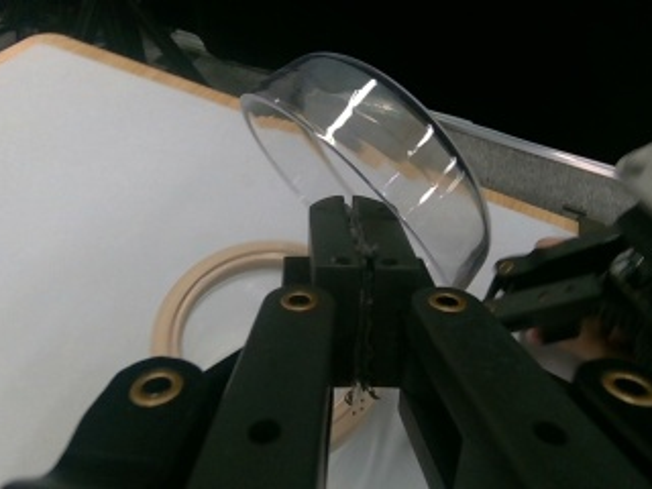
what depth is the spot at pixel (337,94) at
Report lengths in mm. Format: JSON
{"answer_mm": 116}
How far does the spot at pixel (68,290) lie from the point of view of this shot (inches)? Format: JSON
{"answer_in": 9.9}
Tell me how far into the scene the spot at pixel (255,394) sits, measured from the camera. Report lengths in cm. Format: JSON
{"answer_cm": 5.7}
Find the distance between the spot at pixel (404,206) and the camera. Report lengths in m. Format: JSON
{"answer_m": 0.118}
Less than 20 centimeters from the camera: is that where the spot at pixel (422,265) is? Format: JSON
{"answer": true}
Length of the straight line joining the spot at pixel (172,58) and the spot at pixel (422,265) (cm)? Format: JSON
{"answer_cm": 131.6}
